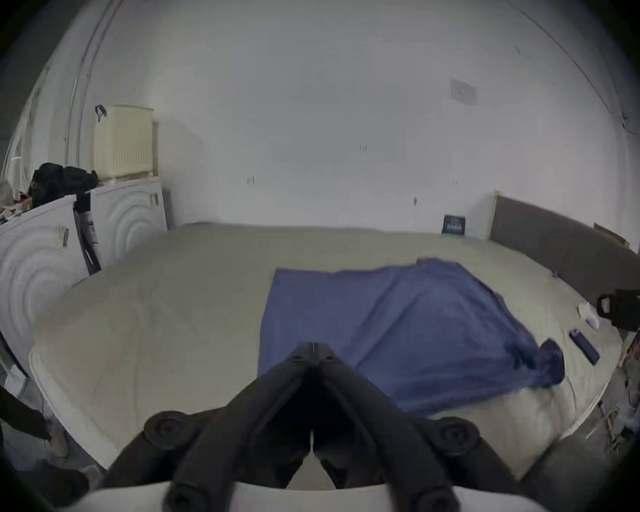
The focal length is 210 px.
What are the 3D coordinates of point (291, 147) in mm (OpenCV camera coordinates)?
(-160, -609, 1063)

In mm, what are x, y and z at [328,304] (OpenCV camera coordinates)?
(18, 110, 460)

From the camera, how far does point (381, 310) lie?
0.430 metres

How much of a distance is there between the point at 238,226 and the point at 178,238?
35.8cm

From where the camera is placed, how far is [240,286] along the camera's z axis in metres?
0.514

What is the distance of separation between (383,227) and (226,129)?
44.10 inches

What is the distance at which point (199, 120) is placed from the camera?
989mm

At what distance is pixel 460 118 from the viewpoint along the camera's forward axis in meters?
0.925

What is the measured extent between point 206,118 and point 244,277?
3.693ft

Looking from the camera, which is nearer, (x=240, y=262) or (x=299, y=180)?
(x=240, y=262)

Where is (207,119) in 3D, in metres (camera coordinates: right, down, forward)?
(-0.693, -0.852, 0.990)

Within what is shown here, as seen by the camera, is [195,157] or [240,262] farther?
[195,157]

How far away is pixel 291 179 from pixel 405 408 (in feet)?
3.775

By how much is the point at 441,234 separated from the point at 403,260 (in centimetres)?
63.7

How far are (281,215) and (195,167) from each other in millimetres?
667

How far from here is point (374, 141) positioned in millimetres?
1033

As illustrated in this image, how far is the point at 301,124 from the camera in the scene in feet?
3.323

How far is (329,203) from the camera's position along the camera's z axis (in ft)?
3.842

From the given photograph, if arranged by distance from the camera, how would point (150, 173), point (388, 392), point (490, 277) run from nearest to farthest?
point (388, 392)
point (490, 277)
point (150, 173)

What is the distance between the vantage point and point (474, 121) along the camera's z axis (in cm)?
91.5

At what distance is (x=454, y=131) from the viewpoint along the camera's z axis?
3.161ft

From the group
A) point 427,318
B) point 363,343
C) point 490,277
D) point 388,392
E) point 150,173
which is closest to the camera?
point 388,392
